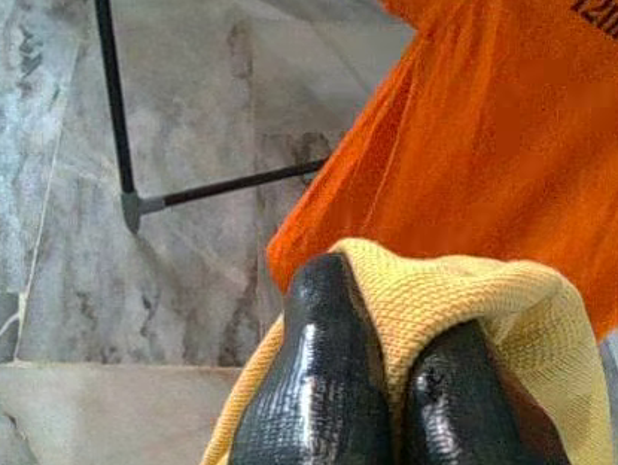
[request] How much more remote from the camera is the spot at pixel (163, 207) than the spot at pixel (596, 255)? Answer in a sentence.
[reply] The camera's distance to the spot at pixel (163, 207) is greater than its distance to the spot at pixel (596, 255) by 34 cm.
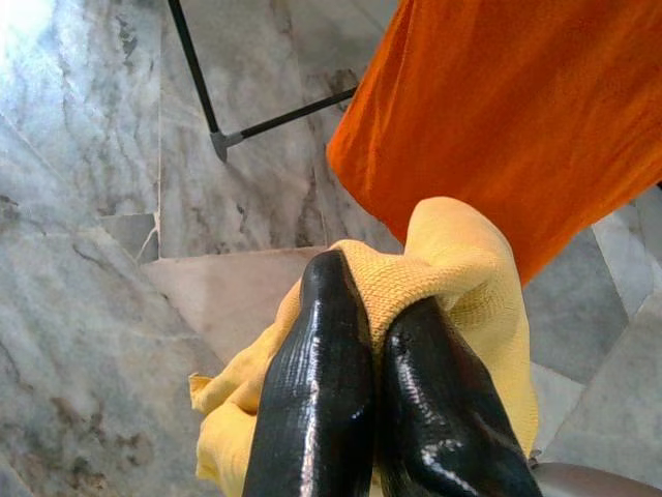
[request] How much more remote from the camera is the spot at pixel (623, 302) than the spot at pixel (178, 477)? Answer in a sentence.
[reply] The camera's distance to the spot at pixel (623, 302) is greater than its distance to the spot at pixel (178, 477) by 27 cm.
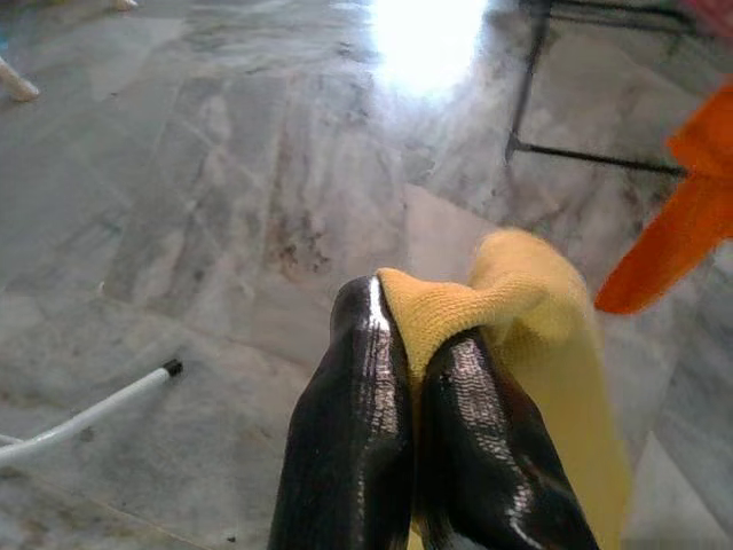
[request] How much more remote from the camera is the spot at pixel (422, 199) than the spot at pixel (80, 425)? Answer in a sentence.
[reply] The camera's distance to the spot at pixel (422, 199) is greater than its distance to the spot at pixel (80, 425) by 36 cm.
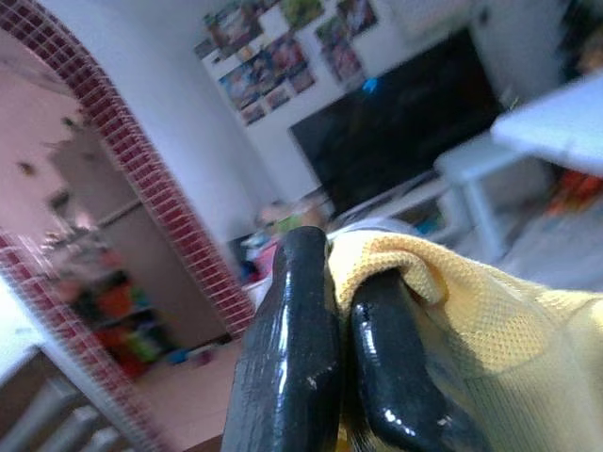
[request] How much more remote from the camera is the spot at pixel (53, 311) than the spot at pixel (497, 422)? Answer in a sentence.
[reply] The camera's distance to the spot at pixel (53, 311) is greater than its distance to the spot at pixel (497, 422) by 100 cm.
